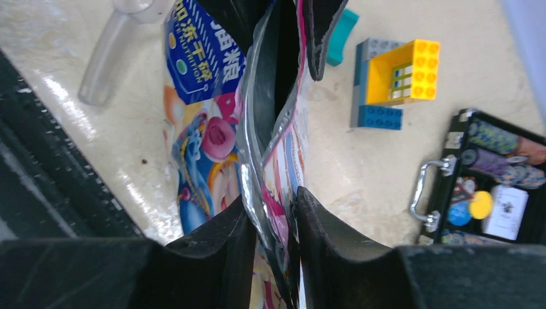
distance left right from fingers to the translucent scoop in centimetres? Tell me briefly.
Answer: 17.6 cm to the left or so.
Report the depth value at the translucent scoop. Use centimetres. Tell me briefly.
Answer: The camera is 35.1 cm from the translucent scoop.
